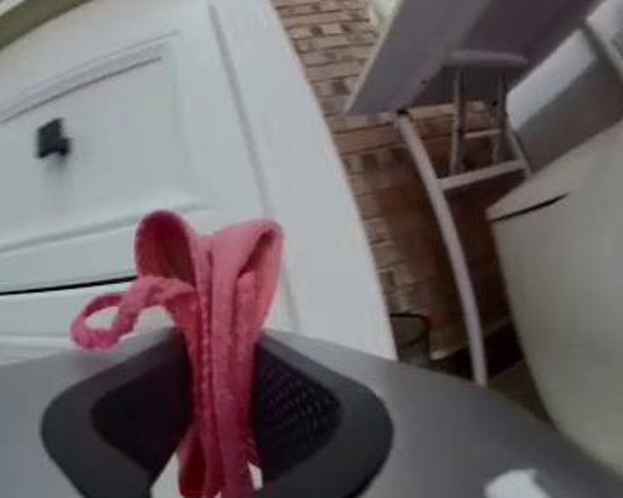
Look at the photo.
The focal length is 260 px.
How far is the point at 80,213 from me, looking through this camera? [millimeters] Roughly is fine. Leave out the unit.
136
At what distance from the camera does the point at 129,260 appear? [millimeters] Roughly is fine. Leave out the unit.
138
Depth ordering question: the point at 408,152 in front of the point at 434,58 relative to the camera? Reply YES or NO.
NO
